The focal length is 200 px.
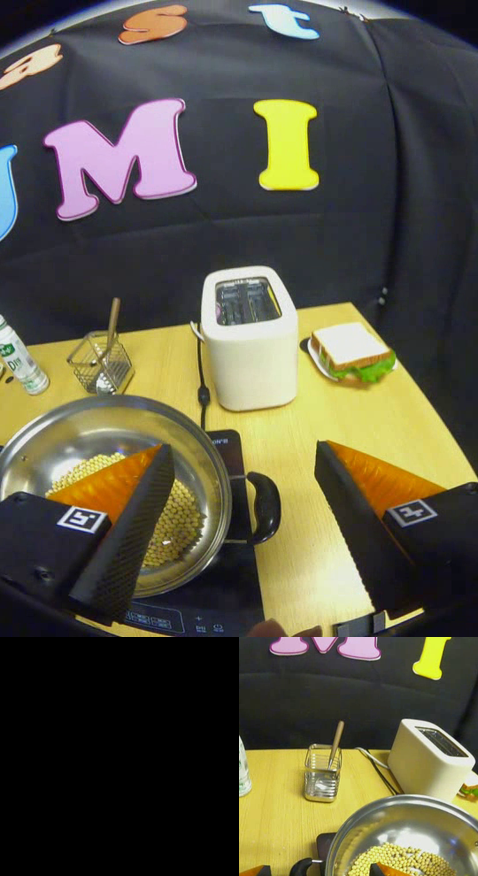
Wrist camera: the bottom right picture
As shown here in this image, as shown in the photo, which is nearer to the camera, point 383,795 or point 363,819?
point 363,819

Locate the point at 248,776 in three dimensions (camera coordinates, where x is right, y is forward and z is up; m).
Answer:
(-0.242, 0.395, -0.048)

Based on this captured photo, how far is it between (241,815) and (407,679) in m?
0.724

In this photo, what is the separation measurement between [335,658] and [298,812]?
1.709 feet

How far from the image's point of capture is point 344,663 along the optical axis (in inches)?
23.11

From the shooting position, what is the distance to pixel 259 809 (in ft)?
1.210

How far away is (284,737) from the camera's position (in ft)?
2.136

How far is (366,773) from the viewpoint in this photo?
0.546 m

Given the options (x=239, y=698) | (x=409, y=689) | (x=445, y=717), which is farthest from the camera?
(x=445, y=717)

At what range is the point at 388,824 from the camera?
0.932 feet

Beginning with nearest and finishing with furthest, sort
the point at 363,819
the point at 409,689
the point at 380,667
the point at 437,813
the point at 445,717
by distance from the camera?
the point at 363,819 → the point at 437,813 → the point at 380,667 → the point at 409,689 → the point at 445,717

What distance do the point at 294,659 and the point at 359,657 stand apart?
20.8 cm

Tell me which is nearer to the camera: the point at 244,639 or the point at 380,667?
the point at 244,639

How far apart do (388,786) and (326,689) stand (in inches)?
15.39

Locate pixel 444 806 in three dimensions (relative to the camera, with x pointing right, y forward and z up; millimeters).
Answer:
(140, 291, -85)

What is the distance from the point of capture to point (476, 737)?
35.05 inches

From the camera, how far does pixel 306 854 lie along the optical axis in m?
0.296

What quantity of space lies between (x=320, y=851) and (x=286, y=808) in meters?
0.166

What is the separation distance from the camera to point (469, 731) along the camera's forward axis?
3.012 ft

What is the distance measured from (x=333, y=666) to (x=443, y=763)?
0.461 m

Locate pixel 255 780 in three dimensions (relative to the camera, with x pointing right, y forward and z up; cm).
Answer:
(-25.5, 44.8, -6.5)

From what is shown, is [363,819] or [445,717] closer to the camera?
[363,819]

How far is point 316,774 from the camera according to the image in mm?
405
